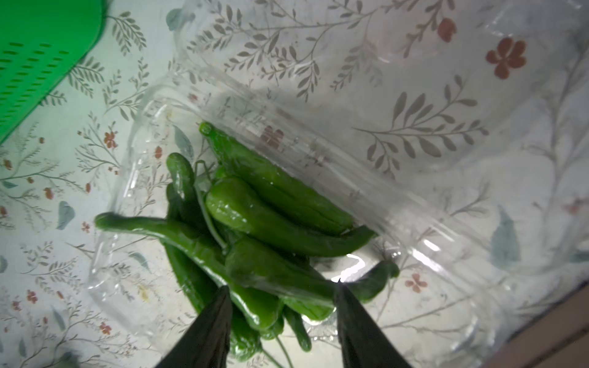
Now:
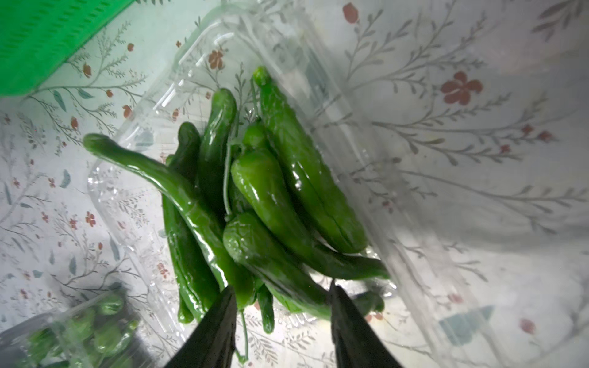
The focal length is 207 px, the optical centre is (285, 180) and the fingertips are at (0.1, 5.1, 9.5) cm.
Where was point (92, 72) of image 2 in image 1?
[12, 165]
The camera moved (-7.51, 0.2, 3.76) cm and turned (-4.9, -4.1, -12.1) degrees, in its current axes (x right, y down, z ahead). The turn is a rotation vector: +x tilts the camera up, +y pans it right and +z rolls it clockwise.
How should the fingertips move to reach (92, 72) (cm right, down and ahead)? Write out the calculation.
In image 1: (12, 165)
Lens distortion: small
Without the rotation = (12, 165) rotated by (4.9, 4.1, 12.1) degrees = (54, 97)
Parallax in x = 54 - 92 = -38 px
Pixels from centre = 54 - 285 = -231 px
Depth = (focal length * move right - pixels from centre * move ahead) / parallax = (207 * (-7.51) - (-231) * 3.76) / (-38) = (-1554.57 - (-868.56)) / (-38) = -686.01 / (-38) = 18.1 cm
Right of the camera: about -16.9 cm
Down from the camera: about -8.8 cm
Offset = (right, down, depth) - fingertips = (-16.9, -8.8, 18.1) - (0.1, 5.1, 9.5) = (-17.0, -13.9, 8.6) cm
Is that point where the fingertips would close? no
